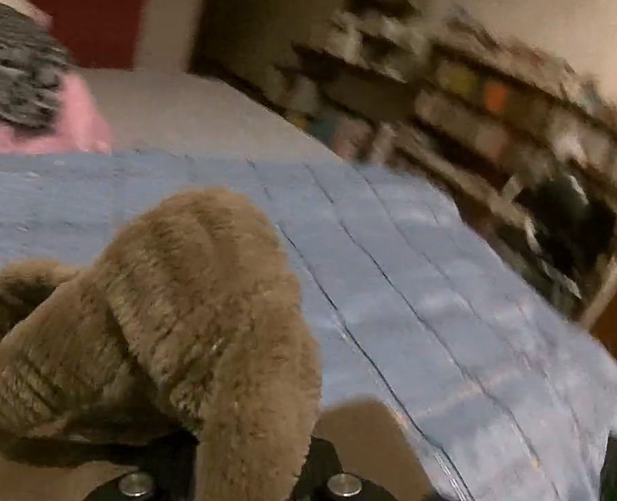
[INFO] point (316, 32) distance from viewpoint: 325 cm.
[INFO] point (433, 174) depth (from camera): 265 cm.
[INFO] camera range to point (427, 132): 272 cm.
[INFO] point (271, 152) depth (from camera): 161 cm.
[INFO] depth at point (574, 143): 186 cm.
